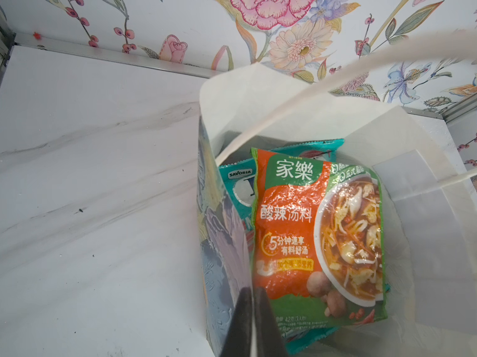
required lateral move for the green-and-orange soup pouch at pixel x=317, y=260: Right
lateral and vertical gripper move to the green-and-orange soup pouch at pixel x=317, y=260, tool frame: 4.8 centimetres to the right, 3.1 centimetres down
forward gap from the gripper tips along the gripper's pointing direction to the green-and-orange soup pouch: 5.2 centimetres
